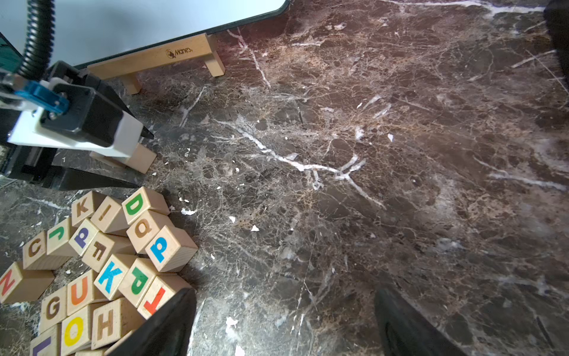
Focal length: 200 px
<question>Would rotating the camera to the right push the wooden easel seen at (198, 46) further from the centre of view?</question>
<answer>yes</answer>
<question>To hold on to the block seen at (170, 249) for as long as possible while panning, which way should the camera go, right or left?</question>
<answer>left</answer>
